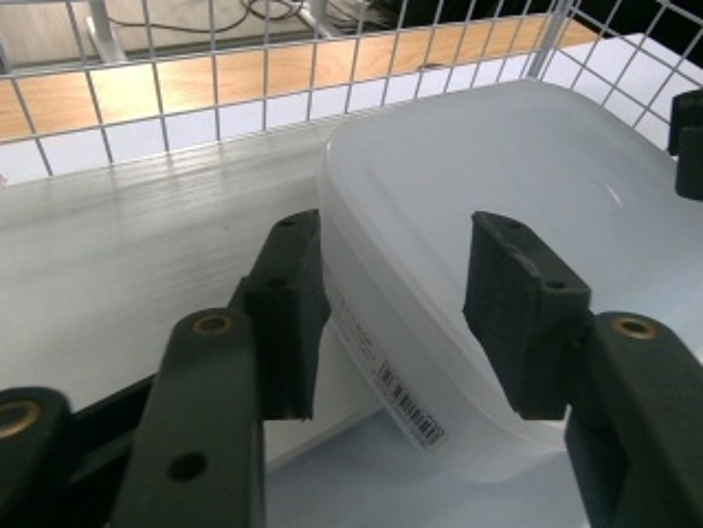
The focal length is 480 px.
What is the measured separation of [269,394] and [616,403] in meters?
0.053

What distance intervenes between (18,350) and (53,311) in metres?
0.017

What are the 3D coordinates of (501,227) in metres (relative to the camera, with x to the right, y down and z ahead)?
(0.031, -0.008, 0.098)

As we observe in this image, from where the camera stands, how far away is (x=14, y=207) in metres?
0.196

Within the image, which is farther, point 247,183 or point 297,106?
point 297,106

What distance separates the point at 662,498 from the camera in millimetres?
53

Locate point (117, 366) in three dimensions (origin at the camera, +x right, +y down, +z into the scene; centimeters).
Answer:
(-7.7, 3.4, 15.8)

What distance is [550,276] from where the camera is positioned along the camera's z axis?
3.22 inches

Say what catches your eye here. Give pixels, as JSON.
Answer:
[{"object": "barcode label", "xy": [405, 399]}]

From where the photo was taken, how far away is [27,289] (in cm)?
17.2

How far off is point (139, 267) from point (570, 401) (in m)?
0.160

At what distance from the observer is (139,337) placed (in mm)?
166

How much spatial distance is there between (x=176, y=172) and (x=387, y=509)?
0.168 m

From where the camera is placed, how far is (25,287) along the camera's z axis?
0.173m

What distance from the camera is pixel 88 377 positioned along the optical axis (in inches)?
6.09

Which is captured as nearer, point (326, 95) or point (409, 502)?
point (409, 502)

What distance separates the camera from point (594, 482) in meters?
0.072

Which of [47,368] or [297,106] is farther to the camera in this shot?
[297,106]
